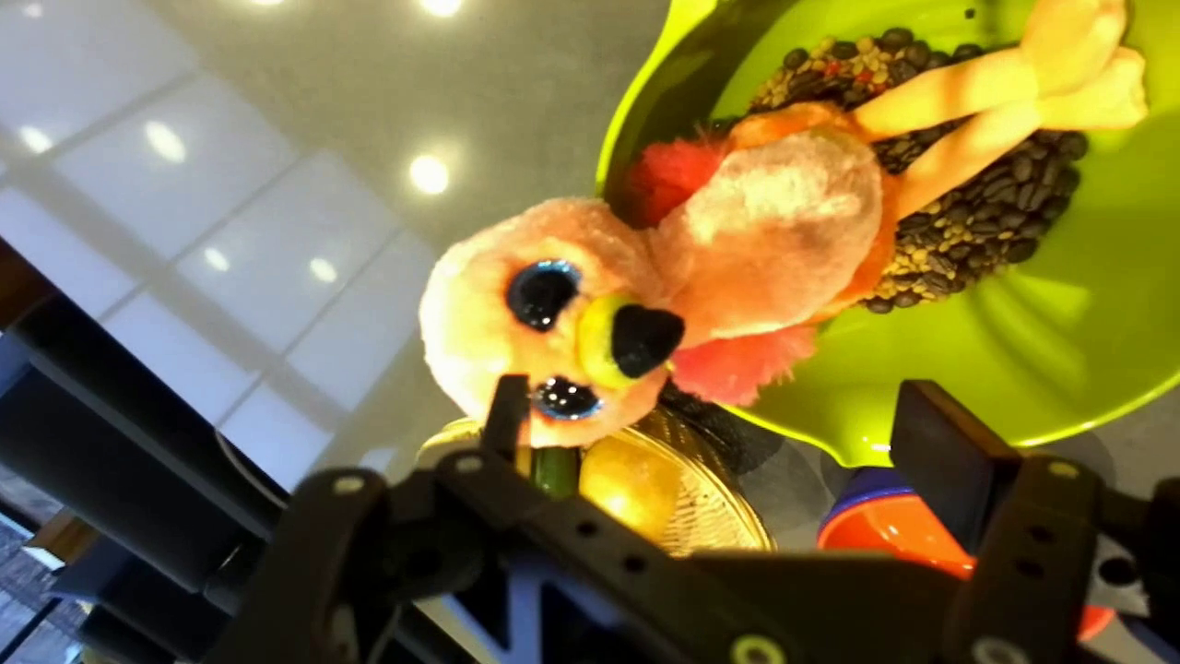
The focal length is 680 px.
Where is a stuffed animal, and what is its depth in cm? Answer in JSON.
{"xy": [575, 298], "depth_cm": 17.9}
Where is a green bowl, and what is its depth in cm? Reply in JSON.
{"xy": [1046, 349], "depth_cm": 24.7}
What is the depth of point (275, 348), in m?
0.556
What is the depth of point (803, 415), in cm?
28.0
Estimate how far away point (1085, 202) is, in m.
0.242
